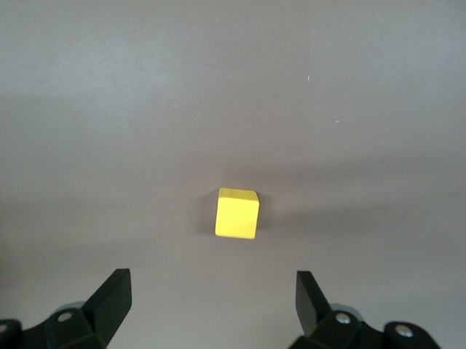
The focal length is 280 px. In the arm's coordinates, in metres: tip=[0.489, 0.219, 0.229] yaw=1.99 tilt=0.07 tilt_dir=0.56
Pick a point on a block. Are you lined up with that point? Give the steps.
Block: pixel (237, 213)
Where the gripper would land: (222, 197)
Gap right in the image ≈ 0.018 m
Gap up in the image ≈ -0.019 m
Image right, in the arm's axes = (cos(yaw), sin(yaw)) = (cos(1.99), sin(1.99)) = (-0.407, 0.913)
Image up, in the arm's axes = (-sin(yaw), cos(yaw)) = (-0.913, -0.407)
Move = gap right * image right + gap up * image up = 0.018 * (-0.407, 0.913) + (-0.019) * (-0.913, -0.407) = (0.010, 0.024) m
Goal = tip + move = (0.489, 0.219) + (0.010, 0.024) = (0.499, 0.243) m
Distance to move = sqrt(0.010^2 + 0.024^2) = 0.026 m
Lined up (within 0.02 m)? 0.026 >= 0.02, so no
